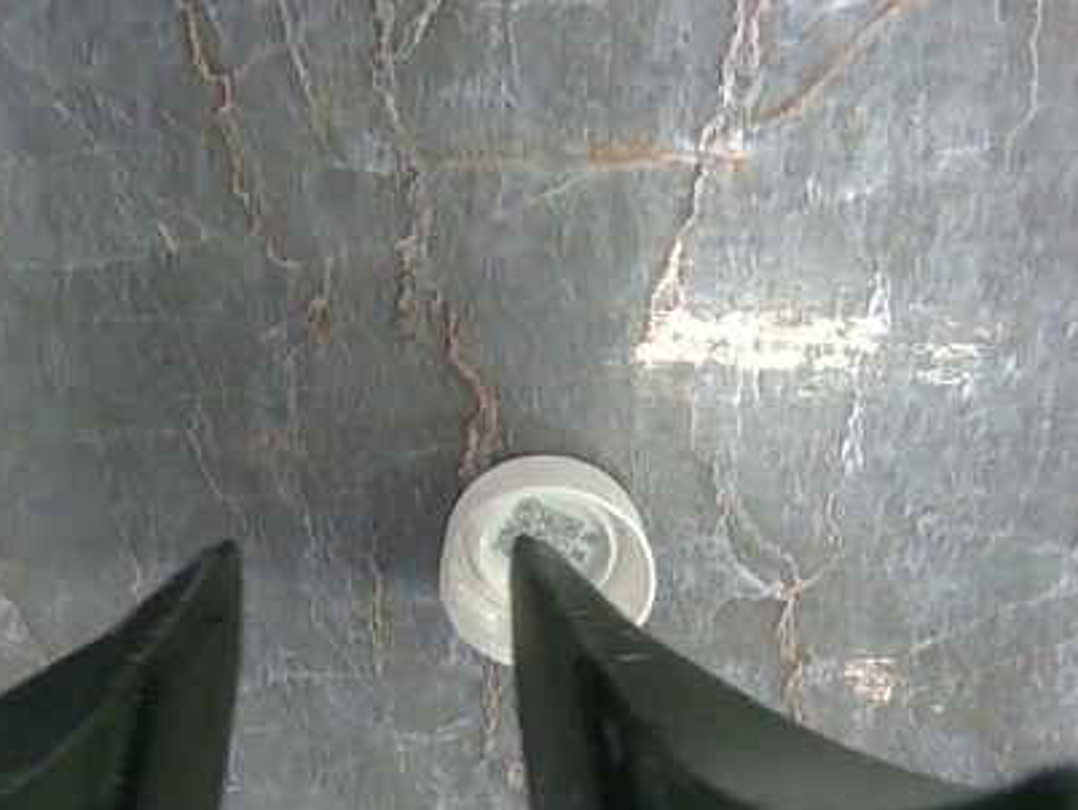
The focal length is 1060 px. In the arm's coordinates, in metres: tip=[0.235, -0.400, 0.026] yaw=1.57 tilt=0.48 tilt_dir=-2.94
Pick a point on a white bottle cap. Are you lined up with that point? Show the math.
White bottle cap: pixel (561, 502)
Going straight down, the gripper lands at: (386, 520)
Gap right in the picture ~ 0.026 m
Gap up in the picture ~ 0.004 m
Picture right, in the arm's axes = (cos(yaw), sin(yaw)) = (cos(1.57), sin(1.57)) = (0.001, 1.000)
Picture up, in the arm's axes = (-sin(yaw), cos(yaw)) = (-1.000, 0.001)
Move = gap right * picture right + gap up * picture up = 0.026 * (0.001, 1.000) + 0.004 * (-1.000, 0.001) = (-0.004, 0.026) m
New position = tip + move = (0.235, -0.400) + (-0.004, 0.026) = (0.231, -0.374) m
Distance to move = sqrt((-0.004)**2 + 0.026**2) = 0.026 m
Lined up (within 0.02 m)? 0.026 >= 0.02, so no
